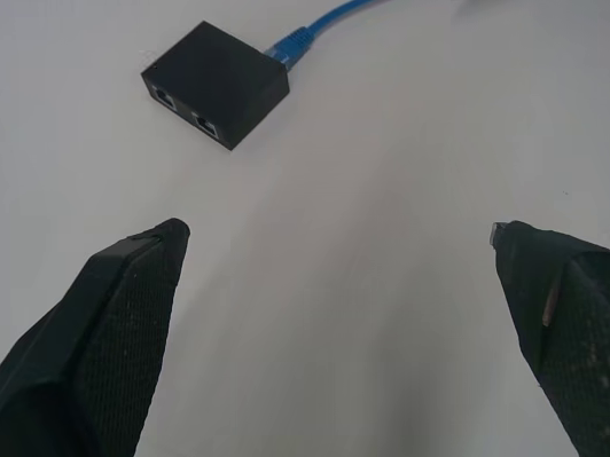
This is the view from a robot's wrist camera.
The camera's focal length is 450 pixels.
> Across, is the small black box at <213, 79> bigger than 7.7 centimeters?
no
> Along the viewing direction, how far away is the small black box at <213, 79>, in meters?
The camera is 0.207 meters from the small black box at <213, 79>.
